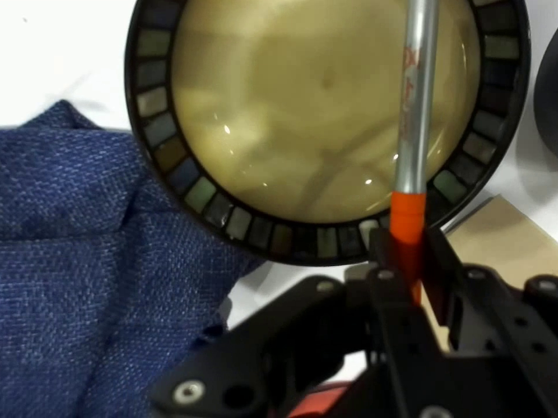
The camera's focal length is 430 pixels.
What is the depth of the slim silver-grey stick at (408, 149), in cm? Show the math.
Actual size ≈ 1.1 cm
Endpoints: (397, 149), (427, 151)
Apparent size = sqrt((427 - 397)^2 + (151 - 149)^2) = 30 px
Distance = focal length * actual size / apparent size = 430 * 1.1 / 30 = 15.8 cm
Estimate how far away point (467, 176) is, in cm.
27.4
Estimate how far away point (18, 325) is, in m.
0.258
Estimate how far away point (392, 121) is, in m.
0.276
